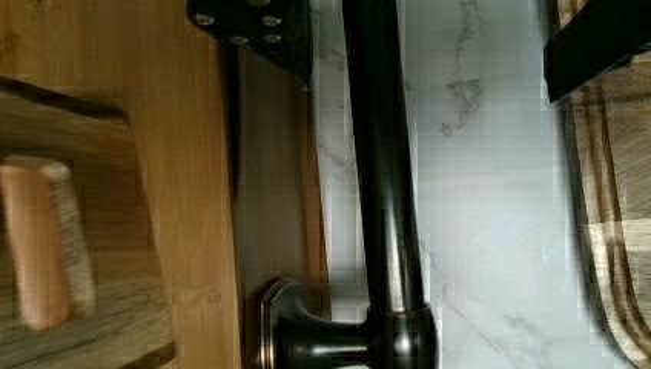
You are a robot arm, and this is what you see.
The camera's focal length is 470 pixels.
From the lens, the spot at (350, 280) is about 0.259 m away.
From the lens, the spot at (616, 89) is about 0.224 m away.
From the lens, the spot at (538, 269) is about 0.242 m away.
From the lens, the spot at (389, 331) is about 0.173 m away.
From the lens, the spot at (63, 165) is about 0.119 m away.
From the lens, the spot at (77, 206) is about 0.121 m away.
